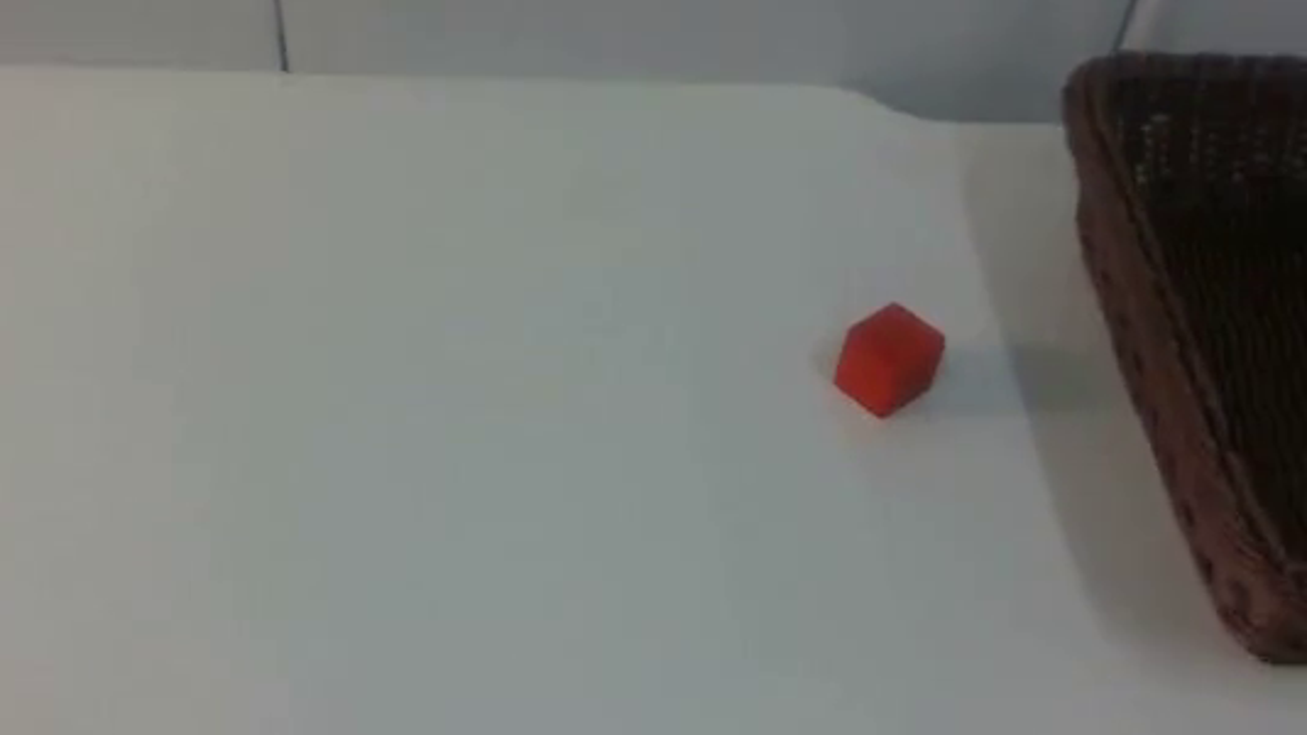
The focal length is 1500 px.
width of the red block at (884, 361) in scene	4.1 centimetres
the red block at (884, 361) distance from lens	57.4 centimetres
